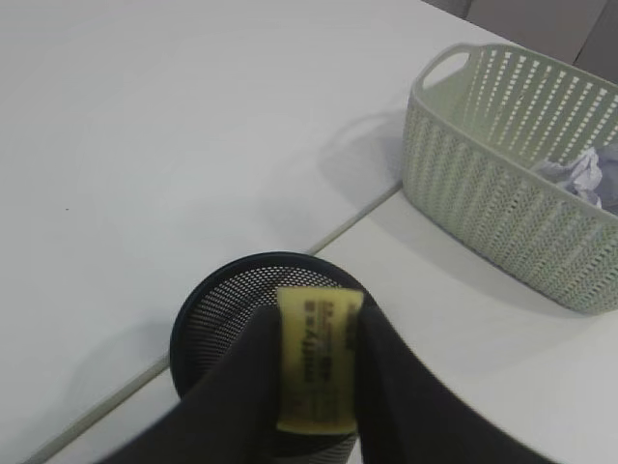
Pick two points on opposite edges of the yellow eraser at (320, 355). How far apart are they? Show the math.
True size ≈ 3.2 cm
Opposite edges: (320, 287), (320, 433)
Size in pixels = 433 - 287 = 146 px
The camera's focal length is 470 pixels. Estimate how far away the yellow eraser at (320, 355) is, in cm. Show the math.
Distance from the camera = focal length * true size / size in pixels = 470 * 3.2 / 146 = 10.3 cm
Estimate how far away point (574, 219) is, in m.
0.280
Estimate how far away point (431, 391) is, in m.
0.080
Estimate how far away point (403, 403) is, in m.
0.076
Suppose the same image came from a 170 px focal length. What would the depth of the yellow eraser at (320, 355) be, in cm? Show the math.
Distance from the camera = focal length * true size / size in pixels = 170 * 3.2 / 146 = 3.7 cm
